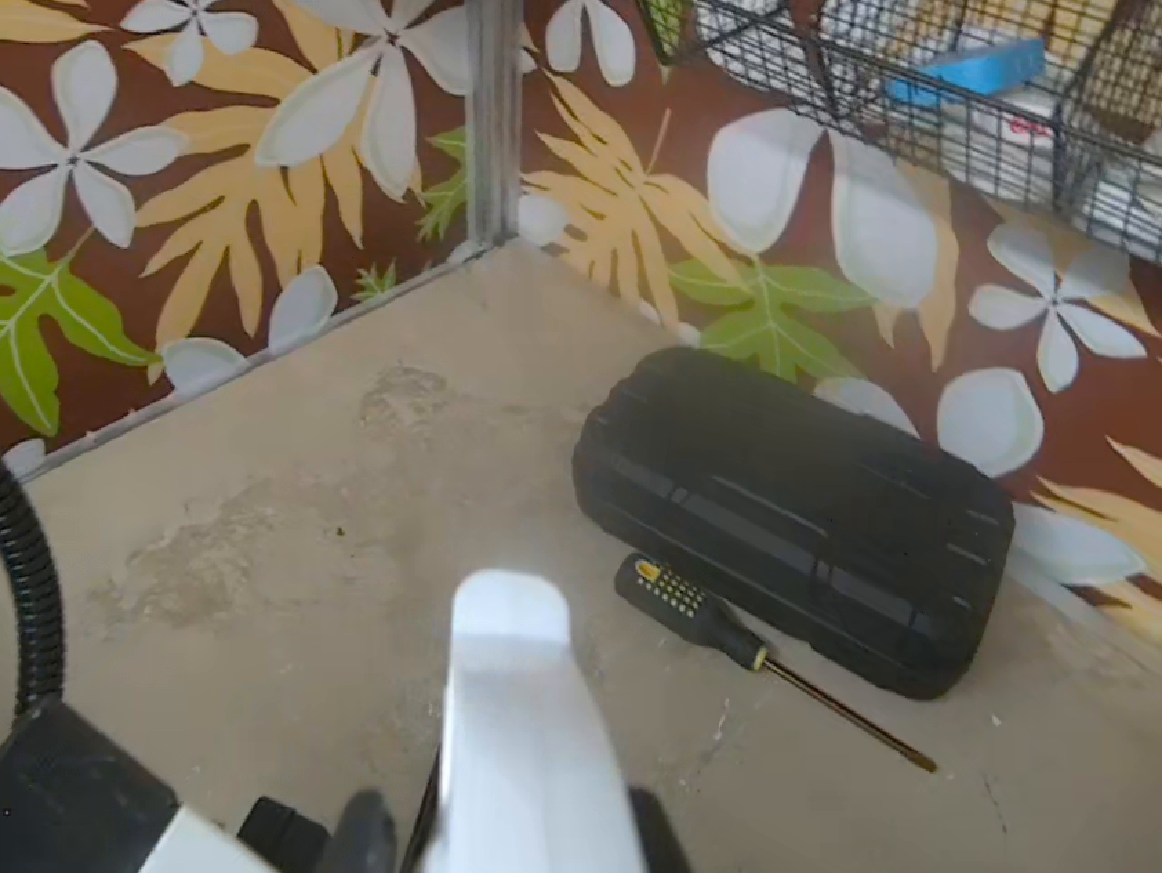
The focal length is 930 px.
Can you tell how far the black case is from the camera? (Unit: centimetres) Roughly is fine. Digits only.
53

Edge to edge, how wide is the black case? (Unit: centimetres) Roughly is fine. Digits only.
14

